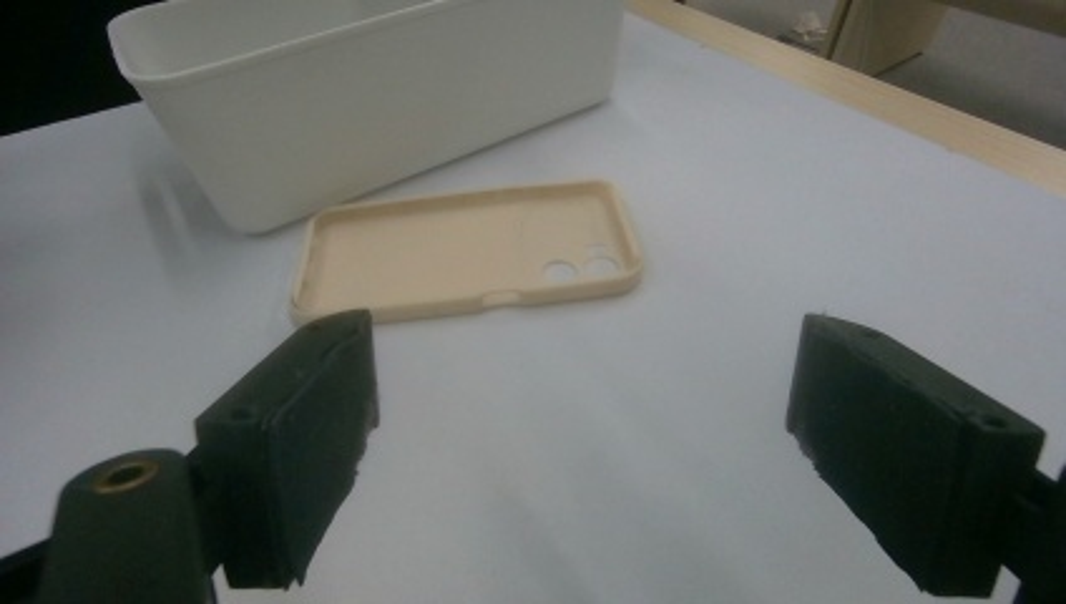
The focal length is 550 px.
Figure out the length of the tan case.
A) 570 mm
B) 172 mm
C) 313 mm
B

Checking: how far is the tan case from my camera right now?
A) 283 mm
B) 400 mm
A

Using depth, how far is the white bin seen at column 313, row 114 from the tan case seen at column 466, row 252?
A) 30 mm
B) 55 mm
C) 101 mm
C

